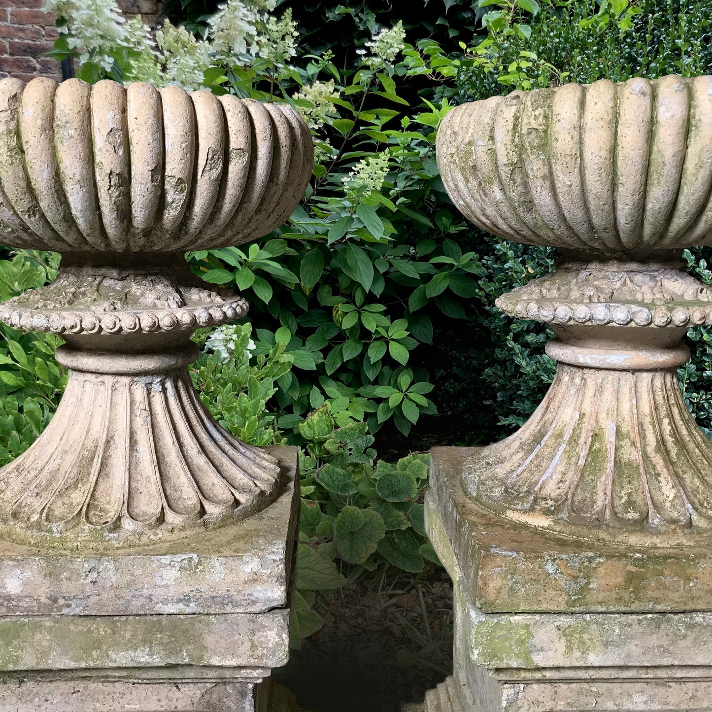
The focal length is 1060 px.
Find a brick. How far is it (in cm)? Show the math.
Position in the image: (30, 17)
Edge pixels: (10, 15), (54, 18)
Span in the image = sqrt((54 - 10)^2 + (18 - 15)^2) = 44 px
Real span: about 20.0 cm
Depth = focal length * real span / span in the image = 1060 * 20.0 / 44 = 481.8 cm
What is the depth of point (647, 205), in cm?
236.8
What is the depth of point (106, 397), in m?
2.592
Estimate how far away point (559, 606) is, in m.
2.463
